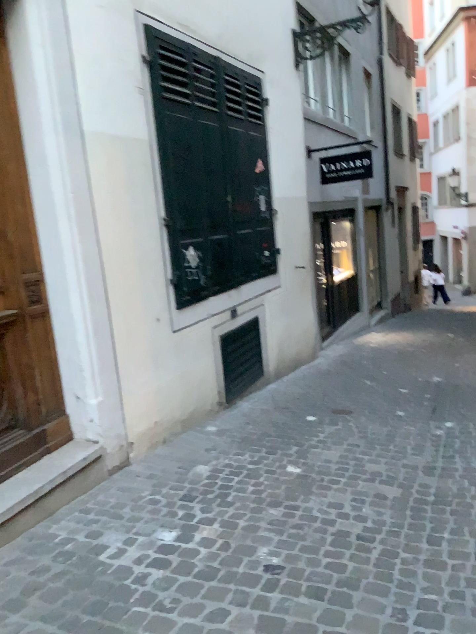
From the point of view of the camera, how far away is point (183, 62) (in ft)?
13.4

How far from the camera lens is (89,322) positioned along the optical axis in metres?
3.16

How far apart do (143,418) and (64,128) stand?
1910 millimetres

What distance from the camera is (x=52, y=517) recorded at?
9.02 feet

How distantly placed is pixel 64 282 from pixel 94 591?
5.48 ft

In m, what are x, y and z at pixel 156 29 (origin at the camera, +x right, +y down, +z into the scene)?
(-0.58, -2.01, 3.79)

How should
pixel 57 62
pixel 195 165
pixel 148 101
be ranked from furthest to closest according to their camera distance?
1. pixel 195 165
2. pixel 148 101
3. pixel 57 62

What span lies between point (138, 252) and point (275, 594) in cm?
229

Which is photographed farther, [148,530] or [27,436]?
[27,436]

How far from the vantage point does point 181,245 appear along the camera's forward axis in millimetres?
4090

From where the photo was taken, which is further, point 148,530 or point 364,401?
point 364,401

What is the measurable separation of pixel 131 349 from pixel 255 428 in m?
1.23

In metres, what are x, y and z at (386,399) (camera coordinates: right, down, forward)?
(1.36, 0.80, 4.80)

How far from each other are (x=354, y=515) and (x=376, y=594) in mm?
638

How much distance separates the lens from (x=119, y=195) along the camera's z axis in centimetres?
339

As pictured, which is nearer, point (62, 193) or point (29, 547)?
point (29, 547)

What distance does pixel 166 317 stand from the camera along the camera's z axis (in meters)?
3.92

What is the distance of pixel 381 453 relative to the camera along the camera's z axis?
354 cm

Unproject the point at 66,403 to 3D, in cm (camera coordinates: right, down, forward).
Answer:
(-103, 57, 321)

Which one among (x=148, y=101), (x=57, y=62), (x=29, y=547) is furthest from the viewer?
(x=148, y=101)

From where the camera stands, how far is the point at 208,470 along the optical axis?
329 centimetres

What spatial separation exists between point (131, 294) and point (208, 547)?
1.72 metres

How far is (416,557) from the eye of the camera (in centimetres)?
229
